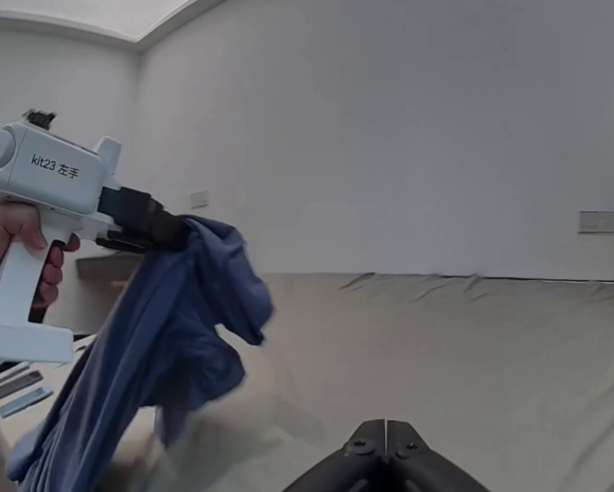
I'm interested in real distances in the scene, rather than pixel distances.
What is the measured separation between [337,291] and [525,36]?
4.663 ft

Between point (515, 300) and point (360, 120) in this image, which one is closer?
point (515, 300)

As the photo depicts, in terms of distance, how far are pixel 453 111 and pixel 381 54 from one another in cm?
46.2

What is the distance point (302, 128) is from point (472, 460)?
5.387 ft

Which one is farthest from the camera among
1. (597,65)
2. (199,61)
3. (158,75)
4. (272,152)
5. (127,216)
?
(158,75)

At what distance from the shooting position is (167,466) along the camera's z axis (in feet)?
1.355

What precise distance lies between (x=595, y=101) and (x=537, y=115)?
28.9 centimetres

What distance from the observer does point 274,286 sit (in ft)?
5.150

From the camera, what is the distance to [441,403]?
487 millimetres

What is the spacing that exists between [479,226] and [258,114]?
1.325 meters

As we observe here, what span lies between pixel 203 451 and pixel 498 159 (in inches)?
56.44

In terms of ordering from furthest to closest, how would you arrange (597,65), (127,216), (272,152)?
1. (272,152)
2. (597,65)
3. (127,216)

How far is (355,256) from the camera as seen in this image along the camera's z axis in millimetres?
1627

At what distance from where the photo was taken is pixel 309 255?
1757 mm

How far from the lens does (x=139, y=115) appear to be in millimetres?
2410

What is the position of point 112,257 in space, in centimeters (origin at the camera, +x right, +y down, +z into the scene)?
(-111.7, 3.6, 173.4)

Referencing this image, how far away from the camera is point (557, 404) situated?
39.2 centimetres

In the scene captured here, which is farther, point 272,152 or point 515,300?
point 272,152

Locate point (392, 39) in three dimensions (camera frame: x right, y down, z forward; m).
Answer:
(0.354, -1.016, 1.396)

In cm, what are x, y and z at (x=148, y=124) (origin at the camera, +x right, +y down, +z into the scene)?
(-125.5, -93.9, 234.9)

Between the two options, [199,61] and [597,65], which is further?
[199,61]

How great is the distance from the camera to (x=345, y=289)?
1.365m

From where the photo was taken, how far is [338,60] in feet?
5.080
